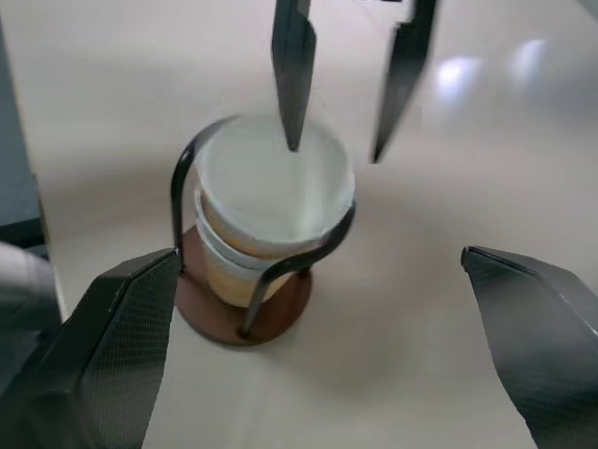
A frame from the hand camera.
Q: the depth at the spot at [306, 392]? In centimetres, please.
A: It's roughly 28.7 cm from the lens.
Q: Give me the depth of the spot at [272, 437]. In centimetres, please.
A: I'd estimate 26.8 cm.
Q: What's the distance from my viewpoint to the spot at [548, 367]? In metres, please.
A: The camera is 0.072 m from the spot at [548, 367].
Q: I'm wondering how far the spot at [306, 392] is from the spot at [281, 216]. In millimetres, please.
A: Somewhere around 155 mm.
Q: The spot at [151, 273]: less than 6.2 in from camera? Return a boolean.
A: true
